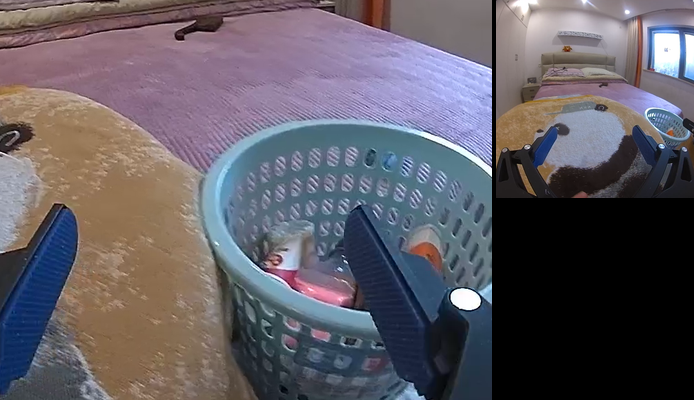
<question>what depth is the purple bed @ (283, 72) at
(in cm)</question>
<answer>107.2 cm.</answer>
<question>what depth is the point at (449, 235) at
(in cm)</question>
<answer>39.9 cm.</answer>
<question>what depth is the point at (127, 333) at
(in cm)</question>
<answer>20.5 cm.</answer>
